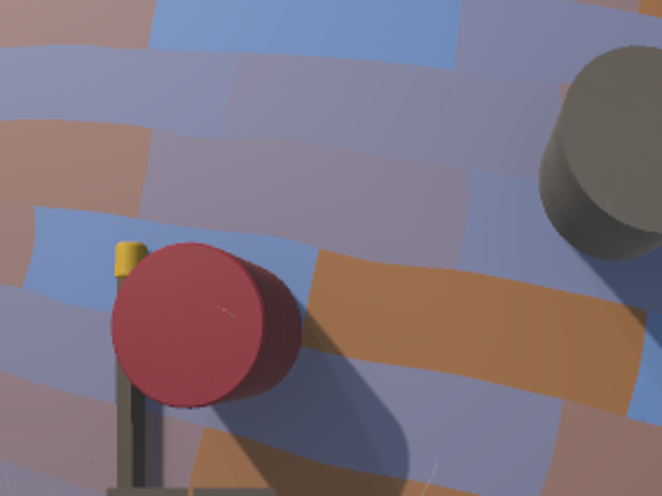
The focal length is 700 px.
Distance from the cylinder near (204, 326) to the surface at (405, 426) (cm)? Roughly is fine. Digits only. 7
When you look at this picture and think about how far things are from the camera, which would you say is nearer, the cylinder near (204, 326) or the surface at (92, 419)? cylinder near (204, 326)
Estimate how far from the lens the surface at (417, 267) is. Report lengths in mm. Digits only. 200
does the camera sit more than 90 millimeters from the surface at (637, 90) yes
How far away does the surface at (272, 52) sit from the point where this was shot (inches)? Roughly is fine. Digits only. 9
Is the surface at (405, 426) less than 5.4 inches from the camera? no
